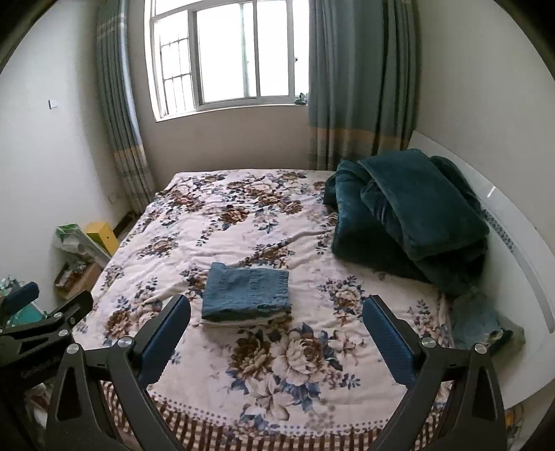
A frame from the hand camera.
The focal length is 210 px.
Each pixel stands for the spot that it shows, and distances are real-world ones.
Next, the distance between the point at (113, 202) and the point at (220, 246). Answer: 6.3ft
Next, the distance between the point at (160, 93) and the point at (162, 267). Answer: 6.5ft
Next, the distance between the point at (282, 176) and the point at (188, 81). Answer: 5.0ft
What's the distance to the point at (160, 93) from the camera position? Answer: 5.6ft
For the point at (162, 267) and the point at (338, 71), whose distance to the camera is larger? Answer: the point at (338, 71)
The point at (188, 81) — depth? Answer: 5.6ft
